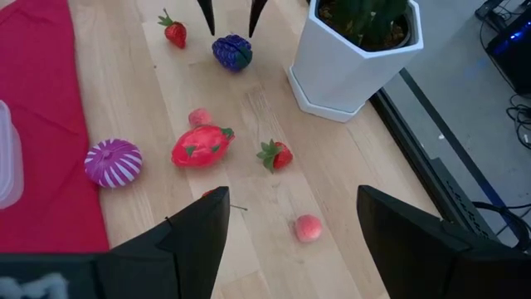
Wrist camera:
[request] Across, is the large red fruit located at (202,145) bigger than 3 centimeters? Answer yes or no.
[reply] Yes
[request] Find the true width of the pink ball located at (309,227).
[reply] Around 3.0 centimeters
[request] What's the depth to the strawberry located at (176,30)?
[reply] Around 38.8 centimeters
